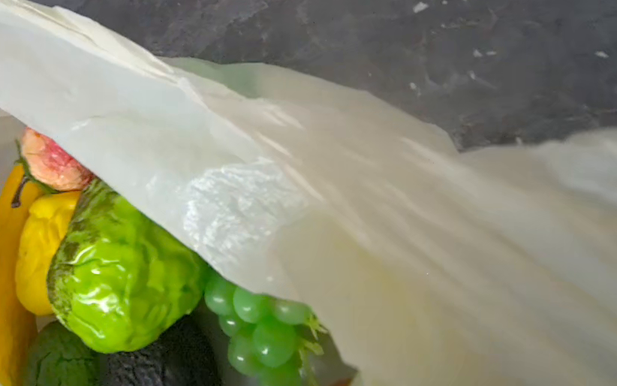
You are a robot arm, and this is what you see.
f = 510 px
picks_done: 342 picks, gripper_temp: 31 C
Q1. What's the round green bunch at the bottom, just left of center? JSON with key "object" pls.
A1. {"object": "bunch of green grapes"}

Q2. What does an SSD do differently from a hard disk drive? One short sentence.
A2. An SSD stores data in flash memory with no moving parts, while a hard disk uses spinning magnetic platters.

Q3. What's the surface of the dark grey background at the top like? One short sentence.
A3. It's dark grey with scattered small pale flecks.

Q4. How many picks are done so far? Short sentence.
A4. 342 picks are done so far.

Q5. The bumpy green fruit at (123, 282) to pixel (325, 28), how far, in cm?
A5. 16.4

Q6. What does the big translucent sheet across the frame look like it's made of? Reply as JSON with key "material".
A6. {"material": "thin plastic"}

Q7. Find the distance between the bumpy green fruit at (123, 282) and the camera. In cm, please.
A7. 20.5

